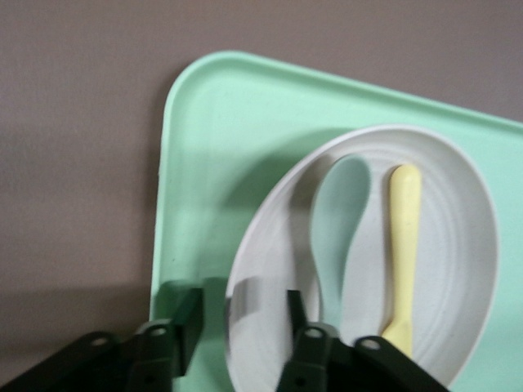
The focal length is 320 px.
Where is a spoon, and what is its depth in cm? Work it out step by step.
Position in the image: (335, 238)
Edges: (320, 292), (350, 157)
Span in pixels = sqrt((350 - 320)^2 + (292 - 157)^2) = 138 px
Physical span: about 7.2 cm
Depth = focal length * physical span / span in pixels = 320 * 7.2 / 138 = 16.7 cm
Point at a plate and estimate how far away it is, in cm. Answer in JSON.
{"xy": [458, 270], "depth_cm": 22.1}
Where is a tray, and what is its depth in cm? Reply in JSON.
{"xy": [213, 162], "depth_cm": 15.6}
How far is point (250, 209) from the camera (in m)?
0.166
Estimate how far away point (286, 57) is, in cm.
16.8
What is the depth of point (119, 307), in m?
0.152
